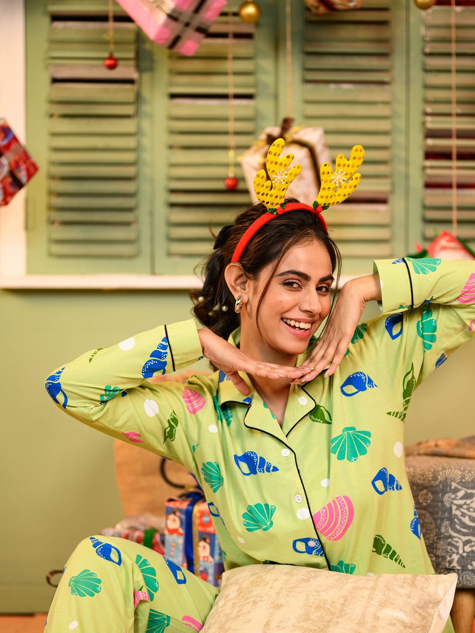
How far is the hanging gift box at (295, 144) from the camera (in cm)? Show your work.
Opposite edges: (238, 159), (331, 159)
Physical size: about 28.0 cm
Apparent size = 331 - 238 = 93 px
Focal length: about 780 px
Distance = focal length * physical size / apparent size = 780 * 28.0 / 93 = 234.8 cm
